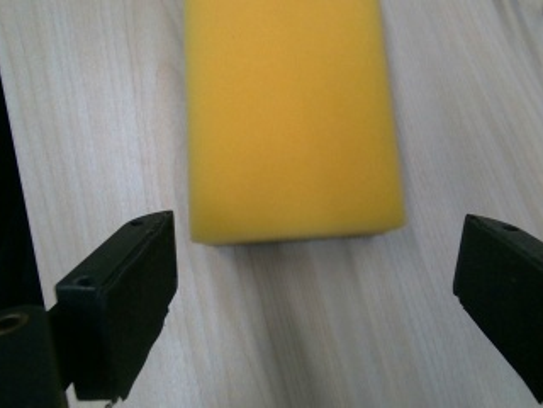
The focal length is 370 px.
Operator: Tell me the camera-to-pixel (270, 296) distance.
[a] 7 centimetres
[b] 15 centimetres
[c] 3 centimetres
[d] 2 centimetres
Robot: [b] 15 centimetres
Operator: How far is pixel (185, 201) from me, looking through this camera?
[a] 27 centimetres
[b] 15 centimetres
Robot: [b] 15 centimetres
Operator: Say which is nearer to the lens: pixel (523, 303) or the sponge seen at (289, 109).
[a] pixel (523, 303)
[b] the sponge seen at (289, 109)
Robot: [a] pixel (523, 303)
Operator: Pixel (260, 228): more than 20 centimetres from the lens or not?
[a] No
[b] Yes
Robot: [a] No
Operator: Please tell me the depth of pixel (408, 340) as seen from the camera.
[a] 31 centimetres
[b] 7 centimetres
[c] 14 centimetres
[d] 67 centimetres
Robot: [c] 14 centimetres
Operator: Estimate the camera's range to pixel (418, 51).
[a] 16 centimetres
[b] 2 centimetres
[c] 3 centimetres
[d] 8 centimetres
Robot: [a] 16 centimetres
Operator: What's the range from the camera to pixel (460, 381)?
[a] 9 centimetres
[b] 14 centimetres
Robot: [b] 14 centimetres
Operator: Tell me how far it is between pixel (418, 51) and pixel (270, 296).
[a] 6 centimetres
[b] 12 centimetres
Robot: [b] 12 centimetres
